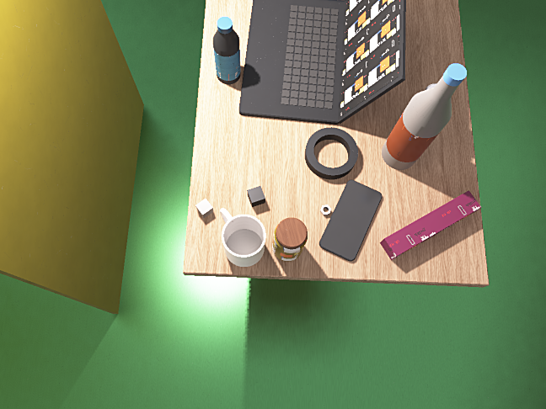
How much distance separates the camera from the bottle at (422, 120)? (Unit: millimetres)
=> 840
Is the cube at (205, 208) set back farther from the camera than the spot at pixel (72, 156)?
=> no
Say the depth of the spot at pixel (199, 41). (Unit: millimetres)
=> 2120
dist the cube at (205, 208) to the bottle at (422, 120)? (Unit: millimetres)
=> 436
